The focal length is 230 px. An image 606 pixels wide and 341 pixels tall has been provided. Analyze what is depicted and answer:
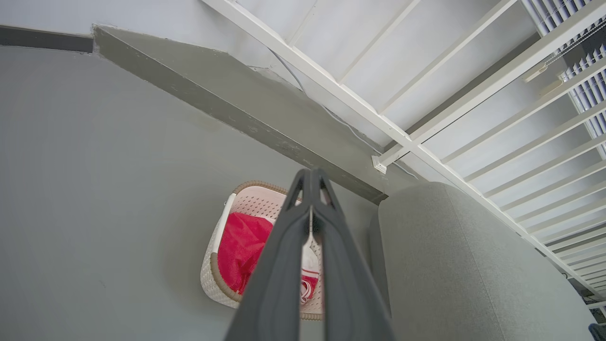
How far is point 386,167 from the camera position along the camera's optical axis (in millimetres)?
1019

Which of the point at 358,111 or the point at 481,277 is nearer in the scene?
the point at 481,277

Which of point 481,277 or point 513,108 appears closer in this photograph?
point 481,277

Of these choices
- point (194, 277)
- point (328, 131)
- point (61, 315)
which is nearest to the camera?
point (61, 315)

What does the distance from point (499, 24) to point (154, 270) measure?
1.216 m

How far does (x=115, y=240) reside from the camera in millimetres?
400

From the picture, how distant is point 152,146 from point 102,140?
0.093 metres

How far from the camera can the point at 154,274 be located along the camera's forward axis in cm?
40.8

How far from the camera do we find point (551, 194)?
1096 mm

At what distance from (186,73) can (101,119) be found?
236mm

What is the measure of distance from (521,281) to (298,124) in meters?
0.727

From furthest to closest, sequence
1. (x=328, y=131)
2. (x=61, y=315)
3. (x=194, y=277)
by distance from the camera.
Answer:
(x=328, y=131), (x=194, y=277), (x=61, y=315)

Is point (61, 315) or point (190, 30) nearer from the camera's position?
point (61, 315)

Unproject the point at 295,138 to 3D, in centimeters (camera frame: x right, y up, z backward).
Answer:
(-2.6, 7.9, -76.8)

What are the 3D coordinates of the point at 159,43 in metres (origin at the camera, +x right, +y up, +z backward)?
(-0.404, 0.334, -0.634)

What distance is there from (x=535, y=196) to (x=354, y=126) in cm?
96.7

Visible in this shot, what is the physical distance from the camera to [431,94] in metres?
0.982

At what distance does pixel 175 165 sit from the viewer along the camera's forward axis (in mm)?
547

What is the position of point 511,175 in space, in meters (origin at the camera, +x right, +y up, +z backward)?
(0.986, -0.066, -1.069)

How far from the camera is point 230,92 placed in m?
0.702

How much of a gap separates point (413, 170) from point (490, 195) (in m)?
0.378

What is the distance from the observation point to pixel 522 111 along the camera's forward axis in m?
0.808

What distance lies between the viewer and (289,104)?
87.3 centimetres
